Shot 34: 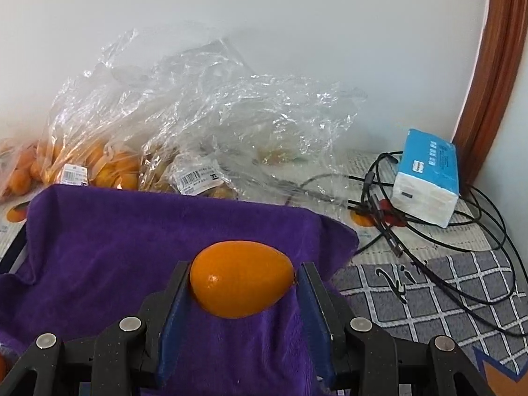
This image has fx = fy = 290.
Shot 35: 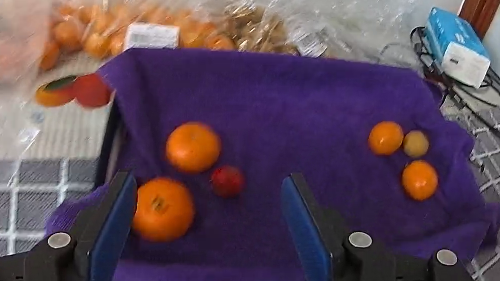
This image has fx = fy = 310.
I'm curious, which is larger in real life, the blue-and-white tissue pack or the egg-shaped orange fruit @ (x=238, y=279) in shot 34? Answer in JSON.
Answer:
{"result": "blue-and-white tissue pack"}
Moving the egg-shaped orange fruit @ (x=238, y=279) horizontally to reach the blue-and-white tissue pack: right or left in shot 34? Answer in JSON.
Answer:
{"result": "right"}
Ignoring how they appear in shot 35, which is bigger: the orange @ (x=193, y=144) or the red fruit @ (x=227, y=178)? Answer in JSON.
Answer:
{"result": "orange"}
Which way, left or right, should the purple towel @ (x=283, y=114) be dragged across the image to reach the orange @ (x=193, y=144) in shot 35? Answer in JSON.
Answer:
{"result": "left"}
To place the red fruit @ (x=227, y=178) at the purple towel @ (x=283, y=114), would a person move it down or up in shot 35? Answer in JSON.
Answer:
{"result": "up"}
